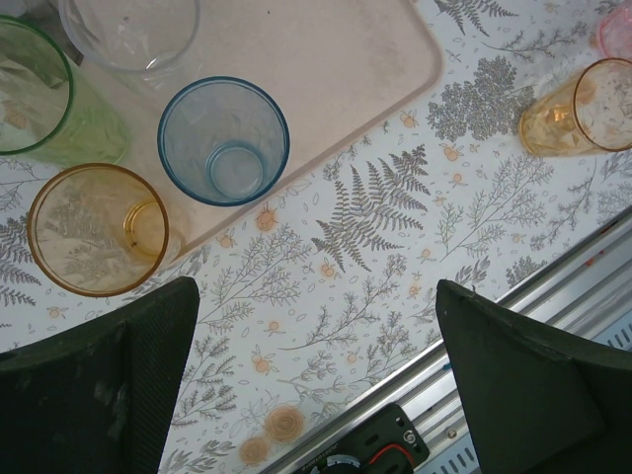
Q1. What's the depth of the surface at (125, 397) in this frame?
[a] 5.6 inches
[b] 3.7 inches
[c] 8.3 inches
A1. [b]

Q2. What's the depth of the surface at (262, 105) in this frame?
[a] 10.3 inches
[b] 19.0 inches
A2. [a]

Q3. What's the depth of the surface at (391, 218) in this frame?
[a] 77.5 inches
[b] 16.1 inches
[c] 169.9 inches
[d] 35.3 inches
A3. [b]

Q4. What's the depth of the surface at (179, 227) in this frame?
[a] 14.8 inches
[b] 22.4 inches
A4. [a]

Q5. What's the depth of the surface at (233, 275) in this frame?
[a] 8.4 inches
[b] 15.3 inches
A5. [b]

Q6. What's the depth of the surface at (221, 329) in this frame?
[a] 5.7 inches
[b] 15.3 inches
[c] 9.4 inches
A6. [b]

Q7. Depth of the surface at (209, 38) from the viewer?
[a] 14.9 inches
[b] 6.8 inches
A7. [a]

